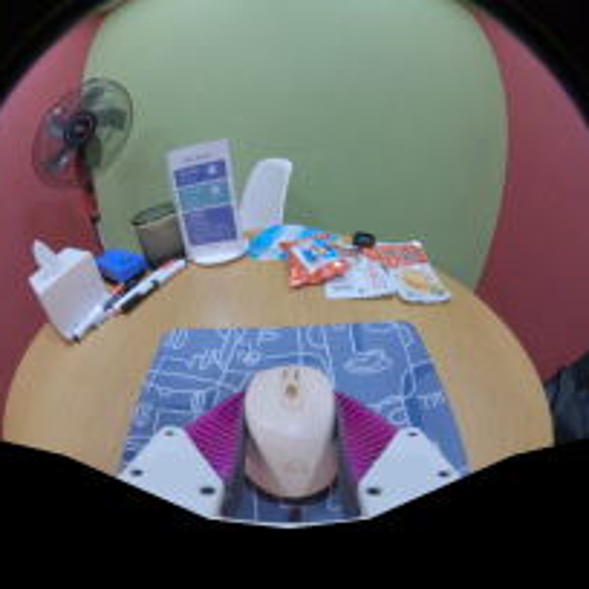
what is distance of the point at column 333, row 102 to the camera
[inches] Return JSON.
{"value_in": 32.9}

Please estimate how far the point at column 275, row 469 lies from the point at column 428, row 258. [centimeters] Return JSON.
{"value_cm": 143.1}

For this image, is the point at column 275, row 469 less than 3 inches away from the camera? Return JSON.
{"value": false}

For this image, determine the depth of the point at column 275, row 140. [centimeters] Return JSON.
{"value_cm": 95.4}

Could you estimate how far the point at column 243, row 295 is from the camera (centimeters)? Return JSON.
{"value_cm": 34.0}

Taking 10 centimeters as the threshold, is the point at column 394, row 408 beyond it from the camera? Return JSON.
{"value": true}

